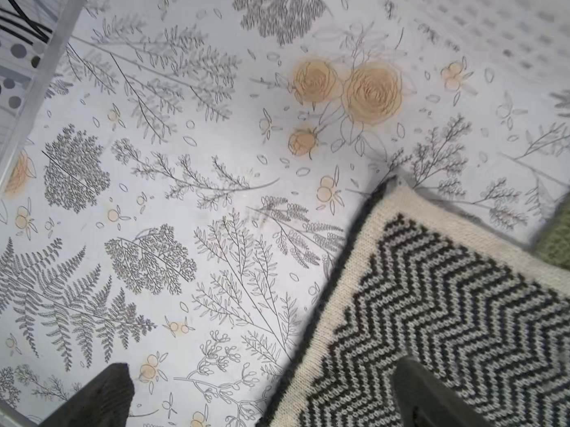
[request] Compute the depth of point (286, 144) in camera coordinates. (in centimetres) No need to be exact. Tell me briefly.
[reply] 20 cm, roughly.
[request] For this image, determine the depth of point (92, 84). (in centimetres) No need to be exact. Tell me briefly.
[reply] Roughly 20 cm from the viewpoint.
[request] Looking at this photo, what's the depth of point (532, 14) in centimetres? No need to be exact. Tell me briefly.
[reply] Estimated at 19 cm.
[request] How far off is point (430, 40) from whoever took this picture in centimetres? No need to be exact. Tell me briefly.
[reply] 19 cm.
[request] How far into the scene is point (236, 387), counting from the camera in centimetres? No need to be exact. Tell me briefly.
[reply] I'd say 21 cm.
[request] Checking: how far is point (517, 331) from my camera right now in centimetres? No need to be exact. Tell me briefly.
[reply] Maybe 20 cm.
[request] Determine whether point (491, 303) is positioned at a distance of less than 38 cm from the camera. Yes or no?
[reply] yes
